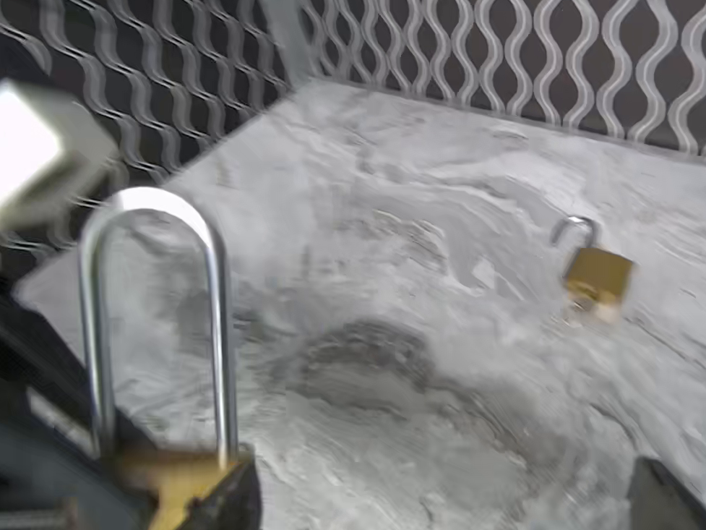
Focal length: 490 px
* **nearer item, the spot at pixel x=101, y=447 vs the spot at pixel x=39, y=24:** The spot at pixel x=101, y=447
* **depth to the spot at pixel x=128, y=196:** 6.4 inches
* **viewer distance to the spot at pixel x=613, y=528:** 11.0 inches
